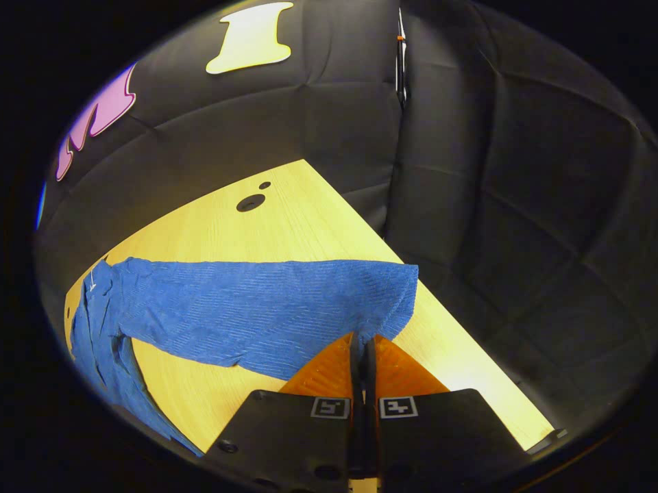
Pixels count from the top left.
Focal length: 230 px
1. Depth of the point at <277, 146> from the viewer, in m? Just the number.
0.429
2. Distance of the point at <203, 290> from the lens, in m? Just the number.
0.214
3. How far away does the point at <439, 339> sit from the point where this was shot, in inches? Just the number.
5.4
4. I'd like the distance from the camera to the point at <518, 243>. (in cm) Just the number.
36.2
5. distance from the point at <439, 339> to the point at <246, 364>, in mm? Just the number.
154
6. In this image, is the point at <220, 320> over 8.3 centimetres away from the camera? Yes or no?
Yes.
